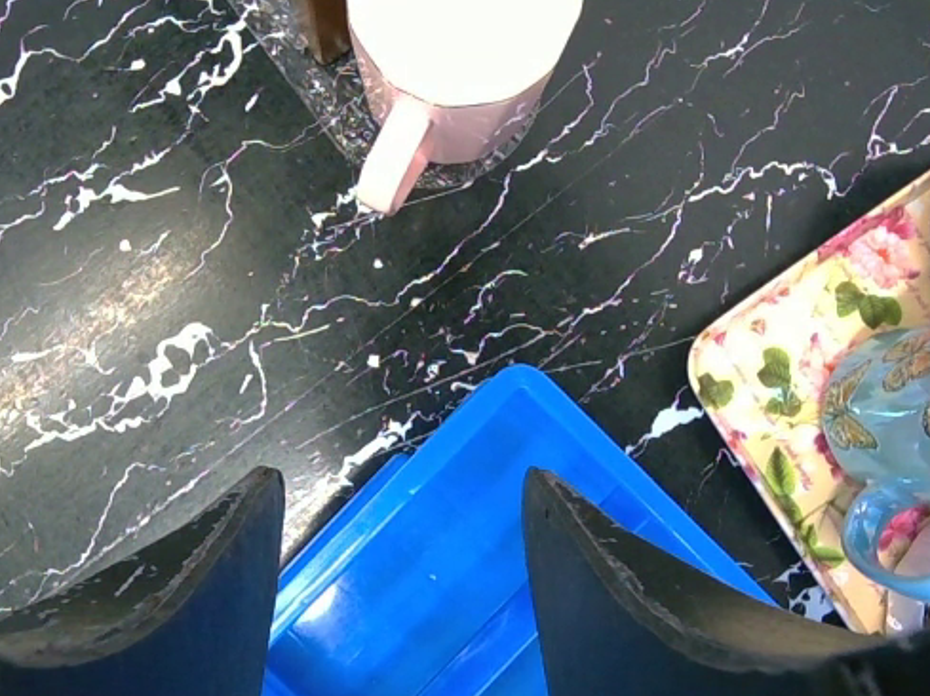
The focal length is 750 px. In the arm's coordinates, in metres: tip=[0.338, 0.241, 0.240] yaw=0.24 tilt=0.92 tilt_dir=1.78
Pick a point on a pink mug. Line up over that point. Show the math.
Pink mug: pixel (465, 16)
Where the gripper would land: (394, 455)
Offset right in the picture ≈ 0.025 m
Offset up in the picture ≈ 0.157 m
Picture right, in the arm's axes = (cos(yaw), sin(yaw)) = (cos(0.24), sin(0.24)) = (0.971, 0.238)
Picture up, in the arm's axes = (-sin(yaw), cos(yaw)) = (-0.238, 0.971)
Move = offset right × picture right + offset up × picture up = 0.025 × (0.971, 0.238) + 0.157 × (-0.238, 0.971) = (-0.013, 0.158) m
Target = tip + move = (0.338, 0.241) + (-0.013, 0.158) = (0.325, 0.399) m
Distance to move = √((-0.013)² + 0.158²) = 0.159 m
Lined up before the move (within 0.02 m)? 0.159 ≥ 0.02, so no
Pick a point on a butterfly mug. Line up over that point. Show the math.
Butterfly mug: pixel (911, 425)
Where the gripper would land: (394, 455)
Offset right in the picture ≈ 0.213 m
Offset up in the picture ≈ 0.012 m
Picture right, in the arm's axes = (cos(yaw), sin(yaw)) = (cos(0.24), sin(0.24)) = (0.971, 0.238)
Picture up, in the arm's axes = (-sin(yaw), cos(yaw)) = (-0.238, 0.971)
Move = offset right × picture right + offset up × picture up = 0.213 × (0.971, 0.238) + 0.012 × (-0.238, 0.971) = (0.204, 0.062) m
Target = tip + move = (0.338, 0.241) + (0.204, 0.062) = (0.542, 0.303) m
Distance to move = √(0.204² + 0.062²) = 0.213 m
Lined up before the move (within 0.02 m)? 0.213 ≥ 0.02, so no
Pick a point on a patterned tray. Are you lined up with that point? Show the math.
Patterned tray: pixel (763, 358)
Where the gripper would land: (394, 455)
Offset right in the picture ≈ 0.189 m
Offset up in the picture ≈ 0.046 m
Picture right, in the arm's axes = (cos(yaw), sin(yaw)) = (cos(0.24), sin(0.24)) = (0.971, 0.238)
Picture up, in the arm's axes = (-sin(yaw), cos(yaw)) = (-0.238, 0.971)
Move = offset right × picture right + offset up × picture up = 0.189 × (0.971, 0.238) + 0.046 × (-0.238, 0.971) = (0.173, 0.090) m
Target = tip + move = (0.338, 0.241) + (0.173, 0.090) = (0.511, 0.331) m
Distance to move = √(0.173² + 0.090²) = 0.195 m
Lined up (within 0.02 m)? 0.195 ≥ 0.02, so no
